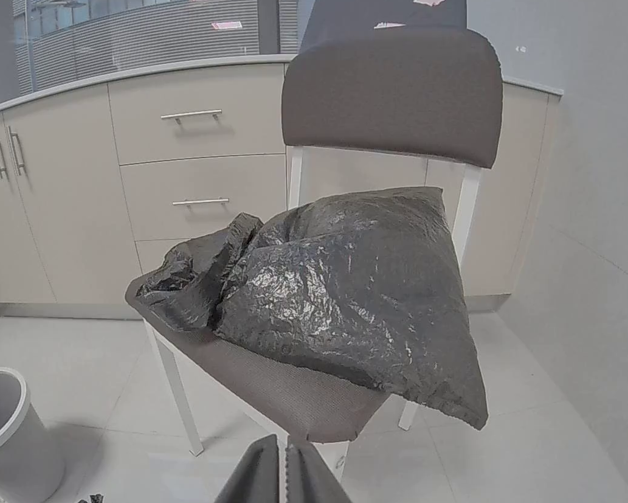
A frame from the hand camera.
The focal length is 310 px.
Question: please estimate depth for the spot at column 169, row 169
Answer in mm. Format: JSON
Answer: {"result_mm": 759}

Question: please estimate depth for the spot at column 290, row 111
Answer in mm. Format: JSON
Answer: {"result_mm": 581}

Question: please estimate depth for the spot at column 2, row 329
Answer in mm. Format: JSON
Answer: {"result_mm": 863}

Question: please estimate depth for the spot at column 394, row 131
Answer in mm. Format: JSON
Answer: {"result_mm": 478}

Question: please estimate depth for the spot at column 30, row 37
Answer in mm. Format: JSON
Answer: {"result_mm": 922}

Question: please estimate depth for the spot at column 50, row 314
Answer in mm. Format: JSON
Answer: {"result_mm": 965}

